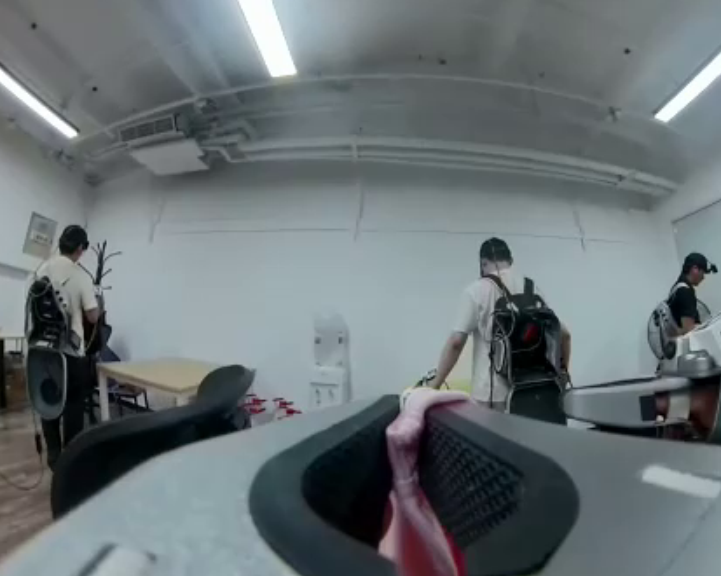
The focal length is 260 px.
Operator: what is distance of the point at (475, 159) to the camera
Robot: 2.16 m
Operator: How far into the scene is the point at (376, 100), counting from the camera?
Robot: 2.39 m
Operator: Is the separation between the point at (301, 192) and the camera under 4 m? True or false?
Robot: True
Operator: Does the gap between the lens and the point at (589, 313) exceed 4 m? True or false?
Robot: False
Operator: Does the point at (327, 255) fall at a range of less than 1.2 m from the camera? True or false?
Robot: False
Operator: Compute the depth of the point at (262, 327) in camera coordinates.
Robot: 2.67 m
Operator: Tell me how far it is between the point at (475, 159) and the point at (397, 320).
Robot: 1.73 m
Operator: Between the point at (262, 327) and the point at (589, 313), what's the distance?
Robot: 3.51 m
